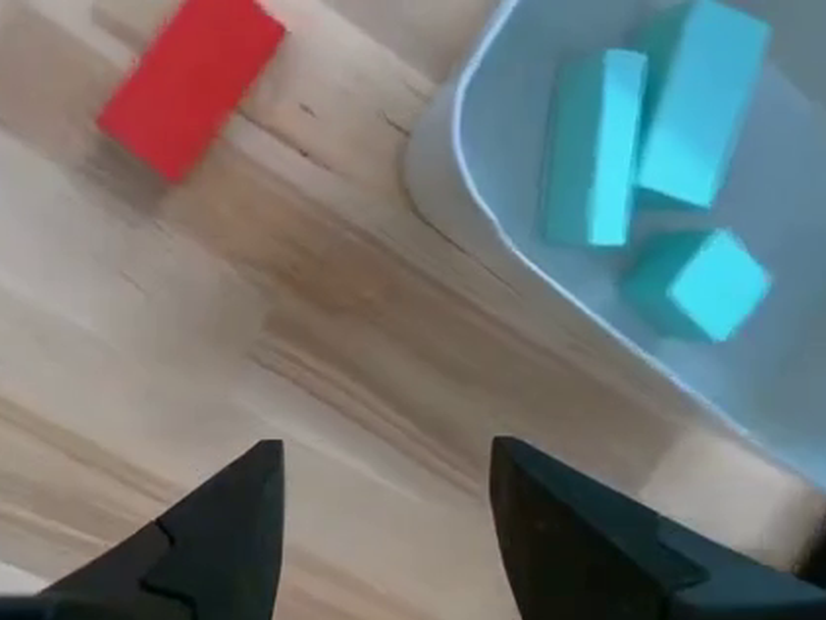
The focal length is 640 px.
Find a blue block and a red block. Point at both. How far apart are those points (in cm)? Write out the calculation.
Blue block: pixel (697, 283), depth ≈ 21.4 cm
Red block: pixel (169, 108), depth ≈ 19.6 cm
Difference across the image ≈ 18.1 cm
Depth difference = 21.4 - 19.6 = 1.8 cm
Straight-line distance = √(difference across the image² + depth difference²) = √(18.1² + 1.8²) = 18.2 cm
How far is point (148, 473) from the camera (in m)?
0.229
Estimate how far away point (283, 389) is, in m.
0.232
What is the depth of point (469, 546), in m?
0.255
